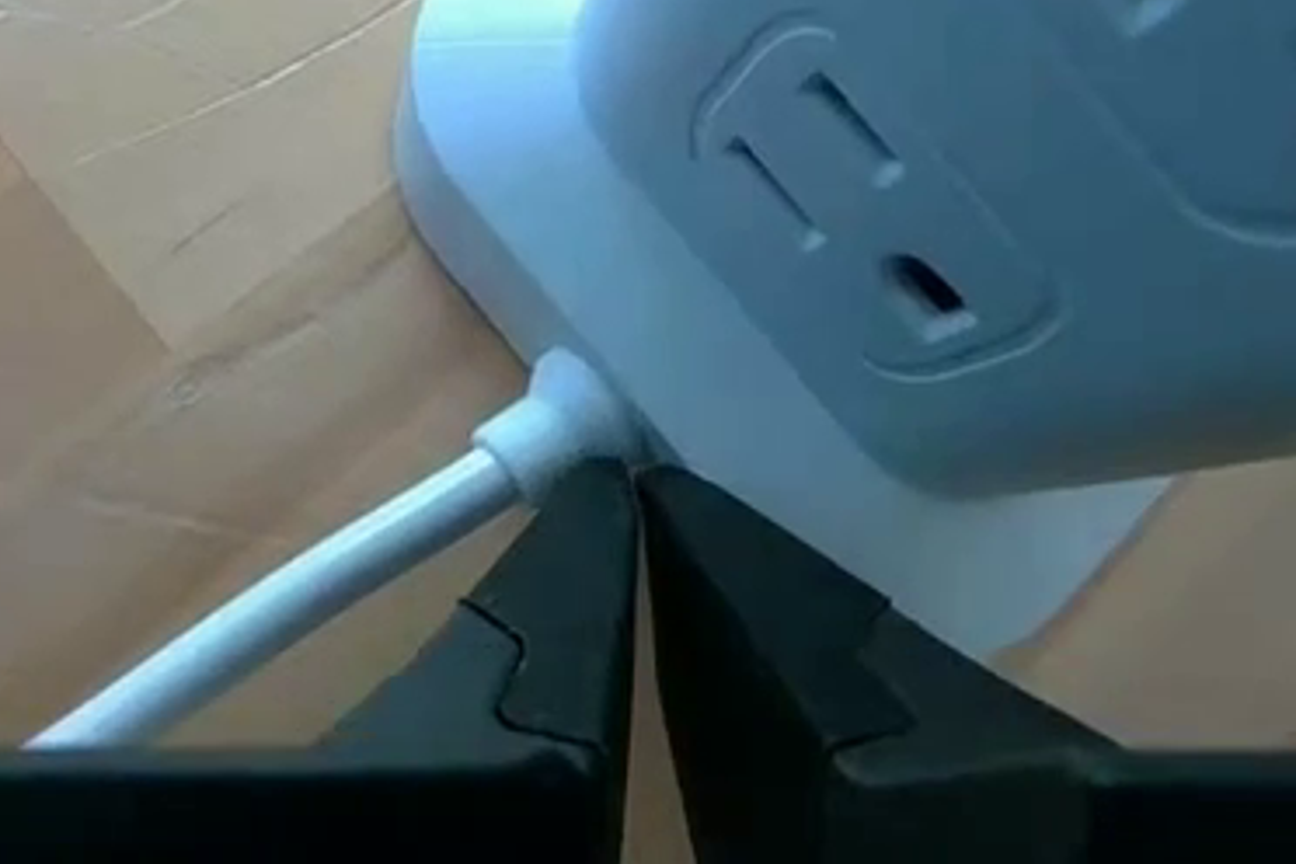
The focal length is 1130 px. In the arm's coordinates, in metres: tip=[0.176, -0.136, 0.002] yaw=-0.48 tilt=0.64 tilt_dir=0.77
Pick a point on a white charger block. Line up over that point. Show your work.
White charger block: at (580, 270)
Going straight down, the gripper lands at: (602, 514)
Error right in the image ≈ -0.007 m
Error up in the image ≈ 0.022 m
Image right, in the arm's axes = (cos(yaw), sin(yaw)) = (cos(-0.48), sin(-0.48)) = (0.887, -0.462)
Image up, in the arm's axes = (-sin(yaw), cos(yaw)) = (0.462, 0.887)
Move = error right × image right + error up × image up = -0.007 × (0.887, -0.462) + 0.022 × (0.462, 0.887) = (0.004, 0.023) m
Goal = tip + move = (0.176, -0.136) + (0.004, 0.023) = (0.180, -0.113) m
Length of the move = √(0.004² + 0.023²) = 0.023 m
Already lined up (within 0.02 m)? 0.023 ≥ 0.02, so no
